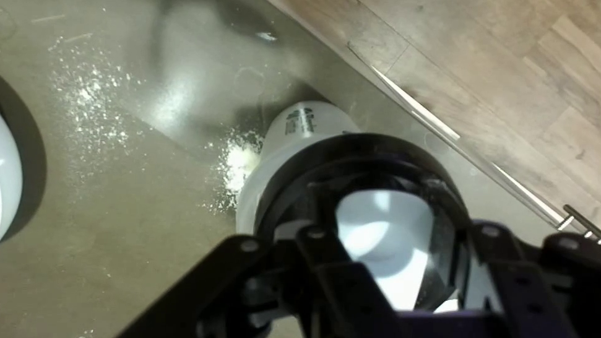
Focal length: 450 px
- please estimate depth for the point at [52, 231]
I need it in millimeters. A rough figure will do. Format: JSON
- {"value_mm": 363}
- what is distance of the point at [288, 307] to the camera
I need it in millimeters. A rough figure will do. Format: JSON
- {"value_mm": 122}
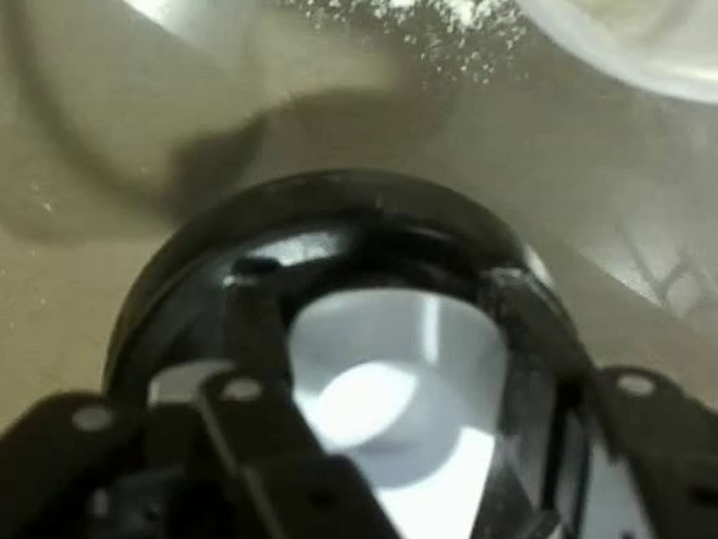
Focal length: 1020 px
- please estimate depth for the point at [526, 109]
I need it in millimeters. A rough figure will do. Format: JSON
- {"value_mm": 318}
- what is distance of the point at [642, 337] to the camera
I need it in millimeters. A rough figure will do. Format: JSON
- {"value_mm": 353}
